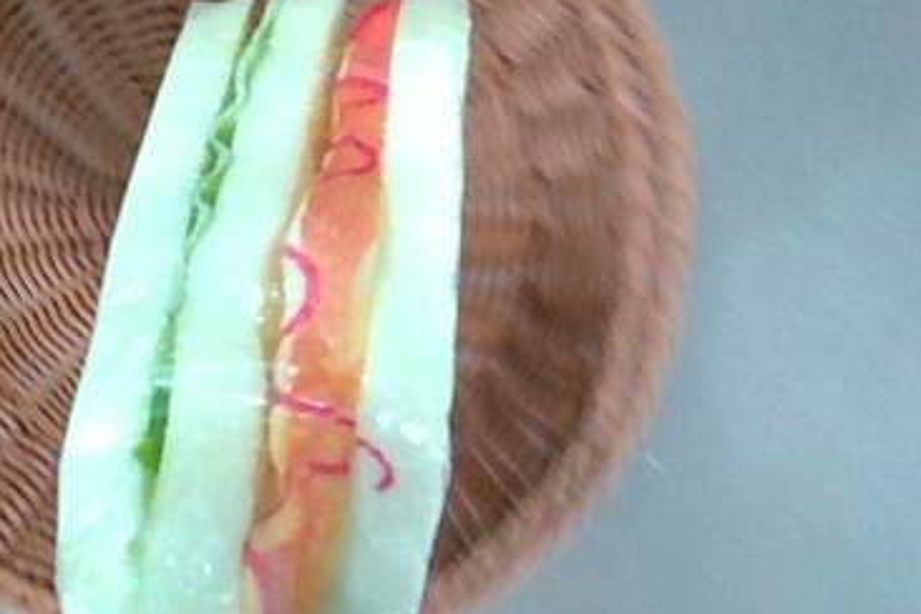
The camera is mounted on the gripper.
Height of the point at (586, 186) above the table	3.5 cm.
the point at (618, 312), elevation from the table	5.4 cm.
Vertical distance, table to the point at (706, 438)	0.0 cm.
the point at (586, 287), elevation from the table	3.8 cm.
